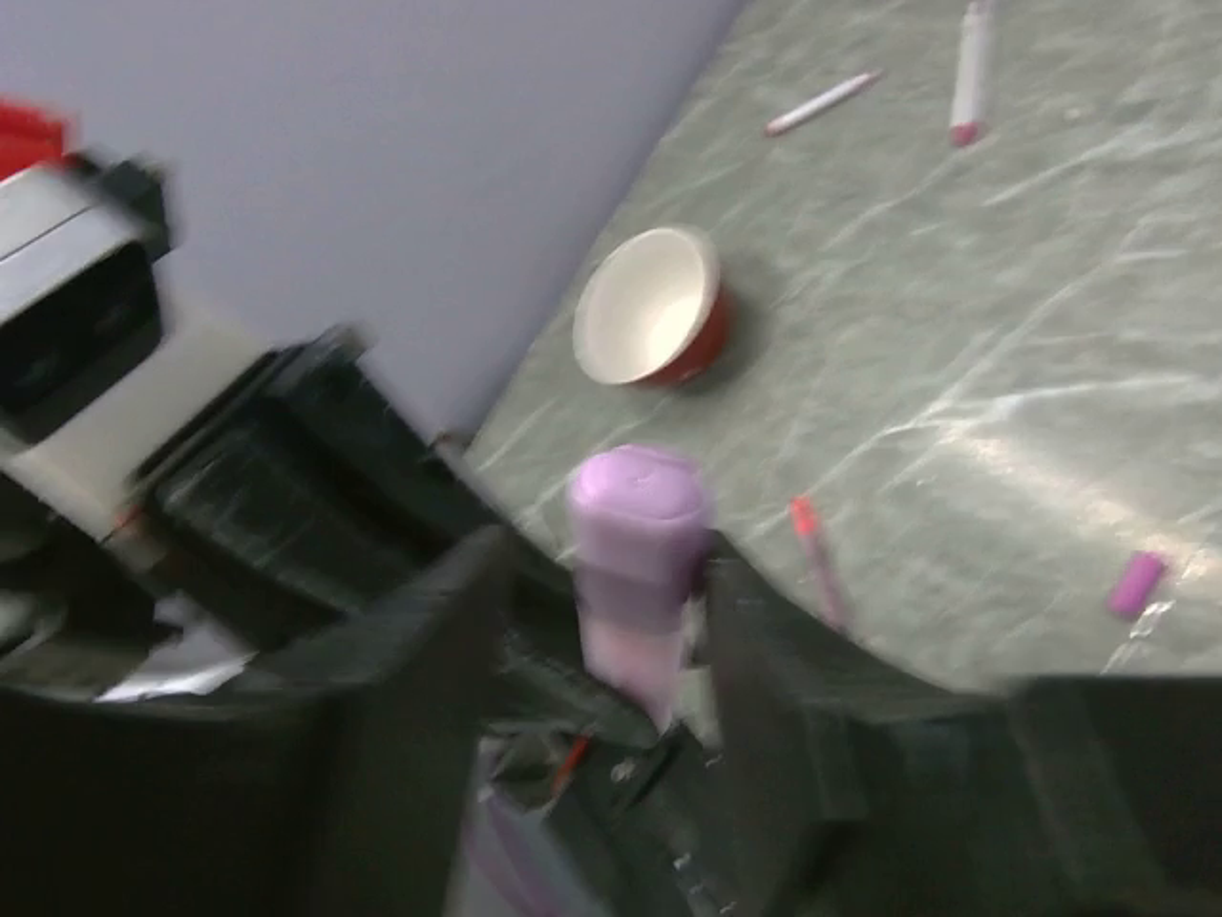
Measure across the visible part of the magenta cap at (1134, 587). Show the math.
Physical size ≈ 3.3 cm
Endpoints: (1119, 616), (1154, 553)
Apparent size = √((1154 - 1119)² + (616 - 553)²) = 72 px
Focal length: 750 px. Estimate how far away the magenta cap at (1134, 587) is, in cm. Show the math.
Depth = focal length × physical size / apparent size = 750 × 3.3 / 72 = 34.4 cm
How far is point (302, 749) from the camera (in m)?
0.061
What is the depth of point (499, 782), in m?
0.547
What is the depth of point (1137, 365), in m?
0.370
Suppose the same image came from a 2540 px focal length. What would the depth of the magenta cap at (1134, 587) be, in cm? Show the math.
Depth = focal length × physical size / apparent size = 2540 × 3.3 / 72 = 116.4 cm
